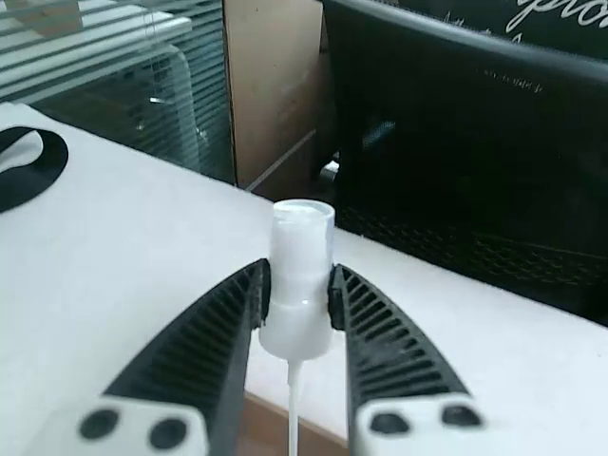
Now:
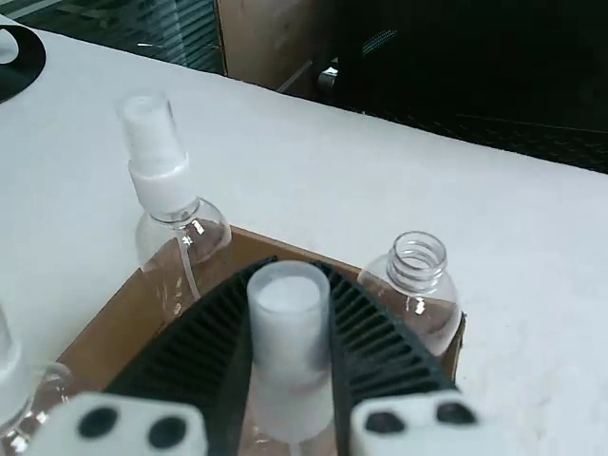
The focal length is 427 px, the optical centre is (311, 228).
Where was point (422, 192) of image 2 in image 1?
hidden
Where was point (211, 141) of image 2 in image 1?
[218, 260]
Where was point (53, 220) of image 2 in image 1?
[64, 348]
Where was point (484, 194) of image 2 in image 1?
[473, 334]
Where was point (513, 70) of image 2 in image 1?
[502, 198]
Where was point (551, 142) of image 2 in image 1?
[537, 263]
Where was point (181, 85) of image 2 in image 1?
[194, 195]
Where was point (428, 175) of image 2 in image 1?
[421, 309]
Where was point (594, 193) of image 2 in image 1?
[575, 338]
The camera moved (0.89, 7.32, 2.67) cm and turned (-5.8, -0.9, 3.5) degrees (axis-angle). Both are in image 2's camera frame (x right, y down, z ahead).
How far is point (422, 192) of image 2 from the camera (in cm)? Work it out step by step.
Same point in image 1: hidden, so can't triangulate
Depth by eye ~ 35.2 cm
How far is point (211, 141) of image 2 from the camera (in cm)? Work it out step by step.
Same point in image 1: (218, 260)
Lens distortion: small
With the camera's turn undone = (218, 260) rotated by (5.8, 0.9, -3.5) degrees = (226, 222)
Shift in y = 222 - 141 = 81 px
Pixels from centre = 222 - 228 = -6 px
Depth = (focal length * move down - pixels from centre * move ahead) / shift = (427 * 7.32 - (-6) * 2.67) / 81 = (3125.64 - (-16.02)) / 81 = 3141.66 / 81 = 38.8 cm
